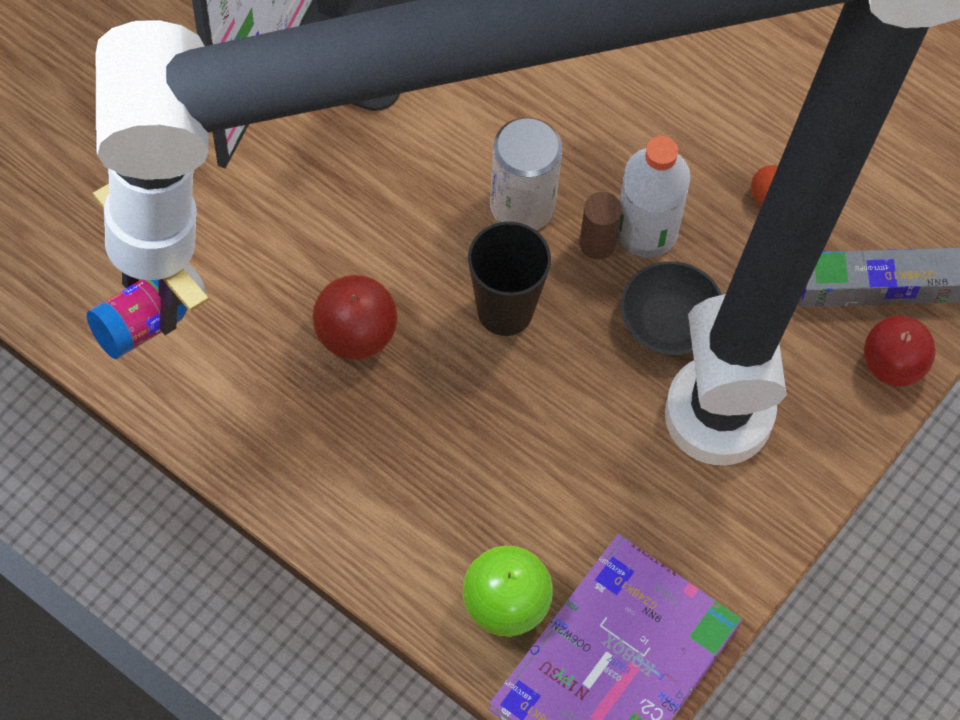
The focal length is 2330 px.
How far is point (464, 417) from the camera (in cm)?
223.8
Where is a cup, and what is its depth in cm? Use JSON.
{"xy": [509, 270], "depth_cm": 226.8}
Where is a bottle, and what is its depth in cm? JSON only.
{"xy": [653, 198], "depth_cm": 221.2}
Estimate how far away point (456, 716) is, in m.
3.018
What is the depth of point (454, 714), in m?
3.019
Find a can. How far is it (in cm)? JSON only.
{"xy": [525, 172], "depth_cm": 221.4}
